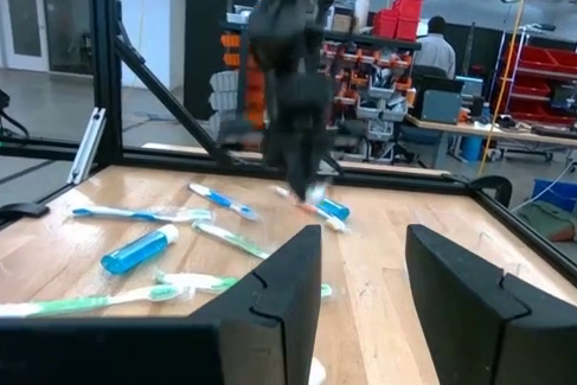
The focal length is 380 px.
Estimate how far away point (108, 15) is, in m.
0.656
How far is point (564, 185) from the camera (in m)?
3.059
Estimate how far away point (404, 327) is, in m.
0.378
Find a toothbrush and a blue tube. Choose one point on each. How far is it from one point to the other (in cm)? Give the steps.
Toothbrush: pixel (207, 193), depth ~ 63.5 cm
Blue tube: pixel (130, 255), depth ~ 41.4 cm
Offset in the image plane ~ 5.8 cm
Depth offset = 63.5 - 41.4 = 22.1 cm
Distance = sqrt(offset in the image plane**2 + depth offset**2) = sqrt(5.8**2 + 22.1**2) = 22.8 cm
